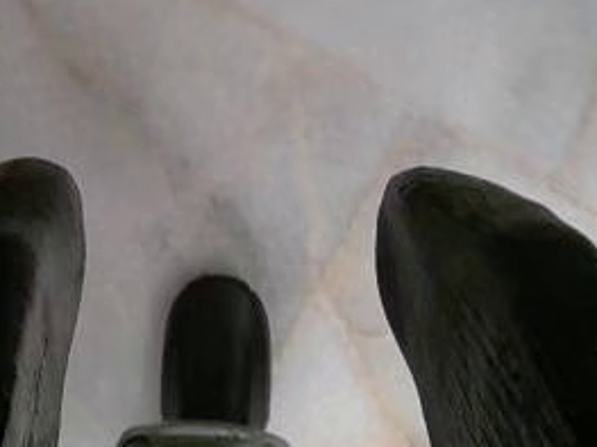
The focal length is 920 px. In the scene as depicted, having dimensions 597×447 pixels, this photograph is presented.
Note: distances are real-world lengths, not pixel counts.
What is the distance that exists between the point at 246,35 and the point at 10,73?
0.584ft

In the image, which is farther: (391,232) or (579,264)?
(391,232)

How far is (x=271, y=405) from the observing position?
658mm

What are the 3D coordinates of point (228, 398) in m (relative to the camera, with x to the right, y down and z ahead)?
(-0.048, 0.112, 0.607)

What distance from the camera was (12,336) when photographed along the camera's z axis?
2.52 inches

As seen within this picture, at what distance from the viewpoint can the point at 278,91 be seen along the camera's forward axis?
66.9 cm

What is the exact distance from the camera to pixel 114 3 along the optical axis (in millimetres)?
658

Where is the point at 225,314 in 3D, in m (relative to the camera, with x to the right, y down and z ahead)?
(-0.051, 0.061, 0.633)

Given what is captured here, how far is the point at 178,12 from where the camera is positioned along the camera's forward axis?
0.663 meters

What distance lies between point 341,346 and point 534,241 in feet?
1.943

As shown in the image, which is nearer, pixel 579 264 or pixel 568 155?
pixel 579 264

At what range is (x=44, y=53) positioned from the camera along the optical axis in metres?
0.651

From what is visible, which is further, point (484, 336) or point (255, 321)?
point (255, 321)

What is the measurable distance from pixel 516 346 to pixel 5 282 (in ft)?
0.129

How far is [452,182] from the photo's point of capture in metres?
0.098

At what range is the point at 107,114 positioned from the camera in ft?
2.148

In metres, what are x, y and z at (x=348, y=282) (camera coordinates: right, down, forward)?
(0.032, 0.040, 0.668)

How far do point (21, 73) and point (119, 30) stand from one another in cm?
8.0

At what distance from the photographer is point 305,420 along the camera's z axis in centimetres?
66.0

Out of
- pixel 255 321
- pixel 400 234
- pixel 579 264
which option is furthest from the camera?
pixel 255 321

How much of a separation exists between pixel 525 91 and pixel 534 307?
0.644m

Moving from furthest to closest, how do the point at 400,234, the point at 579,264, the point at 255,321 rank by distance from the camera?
the point at 255,321 → the point at 400,234 → the point at 579,264

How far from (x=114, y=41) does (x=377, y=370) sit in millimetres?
301
